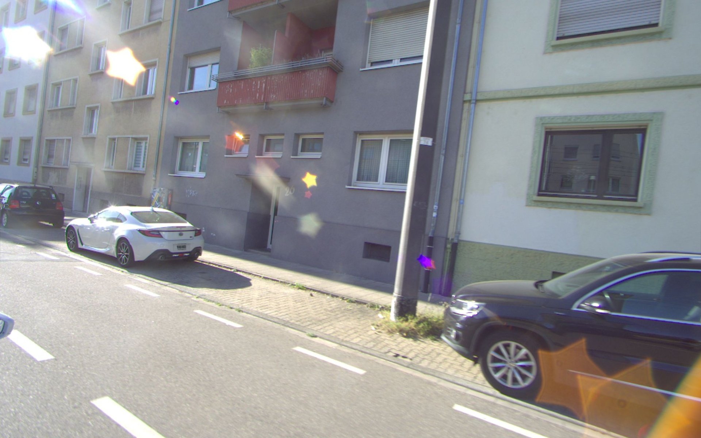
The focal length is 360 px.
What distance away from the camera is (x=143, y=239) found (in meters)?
7.92

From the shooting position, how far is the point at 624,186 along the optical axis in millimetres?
10631

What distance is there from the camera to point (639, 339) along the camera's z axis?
10.7 ft

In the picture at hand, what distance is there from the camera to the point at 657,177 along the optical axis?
6.58m

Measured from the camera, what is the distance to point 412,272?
5.76 meters

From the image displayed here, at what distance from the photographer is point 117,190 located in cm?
1652

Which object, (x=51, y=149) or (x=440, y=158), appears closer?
(x=440, y=158)

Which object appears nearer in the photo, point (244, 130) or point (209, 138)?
point (244, 130)

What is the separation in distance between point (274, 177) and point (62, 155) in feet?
54.0

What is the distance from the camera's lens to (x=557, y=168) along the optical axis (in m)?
12.0

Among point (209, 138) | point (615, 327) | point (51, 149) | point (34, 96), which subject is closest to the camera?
point (615, 327)

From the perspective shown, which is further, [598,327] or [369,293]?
[369,293]

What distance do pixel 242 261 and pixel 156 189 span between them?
275 inches

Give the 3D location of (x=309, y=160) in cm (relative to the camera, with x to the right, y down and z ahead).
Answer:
(-127, -196, 1063)

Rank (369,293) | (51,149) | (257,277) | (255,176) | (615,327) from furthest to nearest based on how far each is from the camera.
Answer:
(51,149), (255,176), (257,277), (369,293), (615,327)

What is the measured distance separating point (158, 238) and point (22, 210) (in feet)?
26.6

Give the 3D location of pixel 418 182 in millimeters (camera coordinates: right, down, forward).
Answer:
(1066, -711, 5746)

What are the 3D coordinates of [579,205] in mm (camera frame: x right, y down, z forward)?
(4507, -444, 7145)

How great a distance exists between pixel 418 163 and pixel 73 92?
2234cm

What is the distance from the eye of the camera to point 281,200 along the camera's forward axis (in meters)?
11.1

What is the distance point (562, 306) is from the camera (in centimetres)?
363

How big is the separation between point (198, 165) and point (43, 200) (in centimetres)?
506

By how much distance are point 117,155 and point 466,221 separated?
16.1 meters
